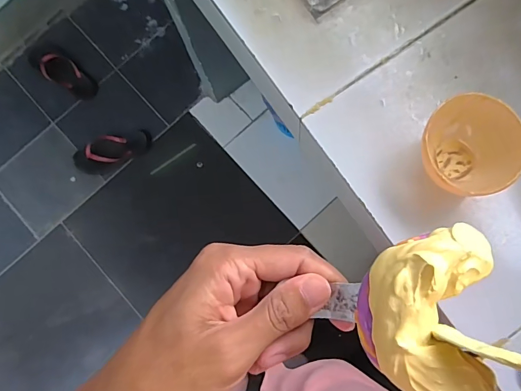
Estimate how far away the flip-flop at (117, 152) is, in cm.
141.3
